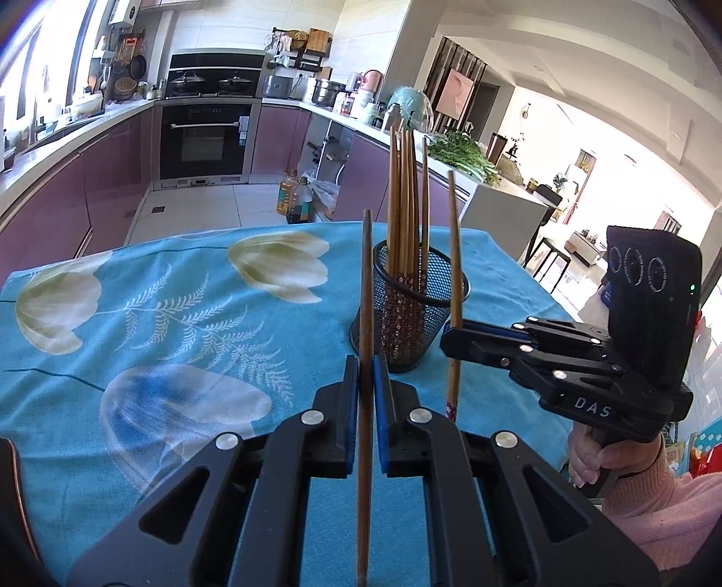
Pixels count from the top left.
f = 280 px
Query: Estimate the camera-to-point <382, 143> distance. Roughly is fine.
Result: about 43 in
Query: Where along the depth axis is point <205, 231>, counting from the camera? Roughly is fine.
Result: about 12 in
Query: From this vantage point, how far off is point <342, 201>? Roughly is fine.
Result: about 58 in
